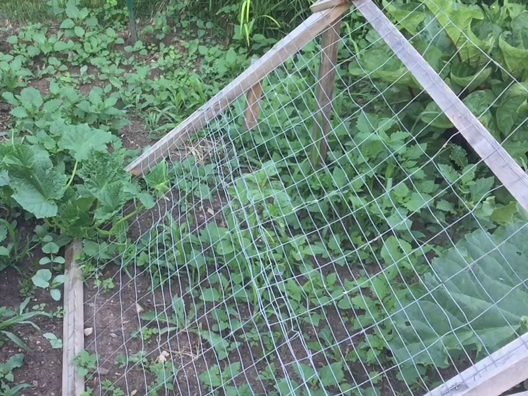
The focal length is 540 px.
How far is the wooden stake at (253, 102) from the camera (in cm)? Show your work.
Edge pixels: (257, 82), (249, 129)
Actual span ≈ 24.2 cm
Apparent span = √((257 - 249)² + (129 - 82)²) = 48 px
Distance from the camera = focal length × actual span / apparent span = 540 × 24.2 / 48 = 272.2 cm
